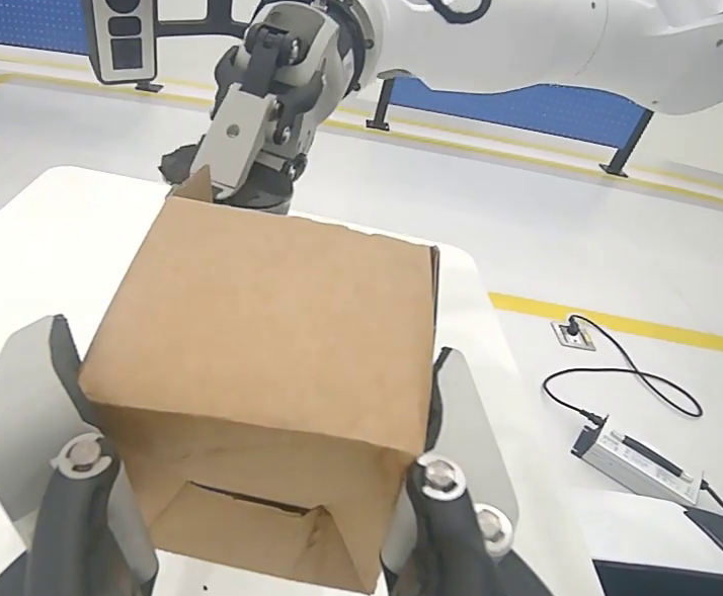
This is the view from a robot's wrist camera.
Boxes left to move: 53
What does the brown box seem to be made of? It seems to be made of cardboard.
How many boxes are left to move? There are 53 boxes left to move.
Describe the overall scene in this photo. A gripper holds an open brown box above a white table, with part of a white robot arm visible behind it. The floor is pale with yellow lines, and blue panels stand in the background. To the right, a metal-cased device with a black cable sits near a floor socket.
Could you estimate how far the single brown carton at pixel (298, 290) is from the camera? approx. 12 cm
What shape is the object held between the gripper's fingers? It is box-shaped, with flat rectangular sides.
